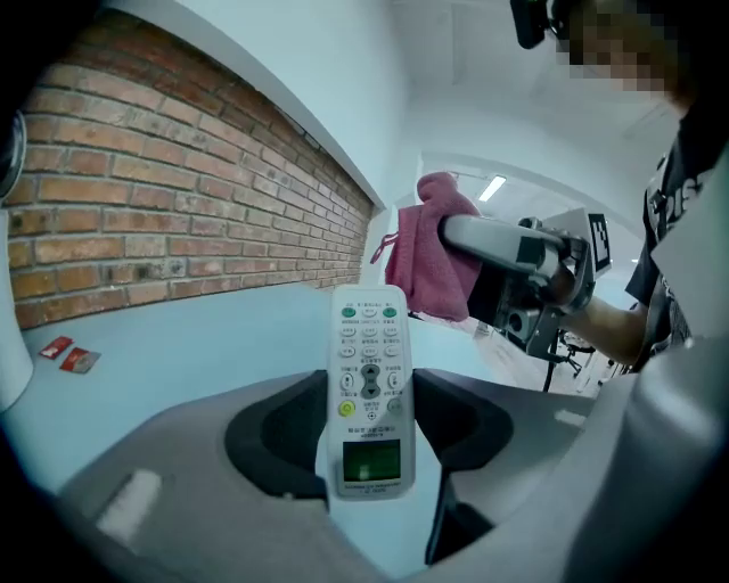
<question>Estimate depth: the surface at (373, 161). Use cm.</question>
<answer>The camera is separated from the surface at (373, 161) by 97.9 centimetres.</answer>
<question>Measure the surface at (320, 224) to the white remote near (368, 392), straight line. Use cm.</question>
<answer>The surface at (320, 224) and the white remote near (368, 392) are 94.0 centimetres apart.</answer>
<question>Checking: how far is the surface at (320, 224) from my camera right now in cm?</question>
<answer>The z-distance from the camera to the surface at (320, 224) is 89.2 centimetres.</answer>
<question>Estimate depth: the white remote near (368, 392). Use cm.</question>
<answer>From the lens, the white remote near (368, 392) is about 8.1 centimetres away.</answer>
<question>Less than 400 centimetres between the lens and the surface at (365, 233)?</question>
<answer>Yes</answer>
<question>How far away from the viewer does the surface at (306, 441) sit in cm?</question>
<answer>The estimated depth of the surface at (306, 441) from the camera is 6.1 centimetres.</answer>
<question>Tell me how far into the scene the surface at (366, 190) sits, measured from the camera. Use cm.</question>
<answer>The surface at (366, 190) sits 115.3 centimetres from the camera.</answer>
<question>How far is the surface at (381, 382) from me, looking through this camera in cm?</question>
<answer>The depth of the surface at (381, 382) is 8.3 centimetres.</answer>
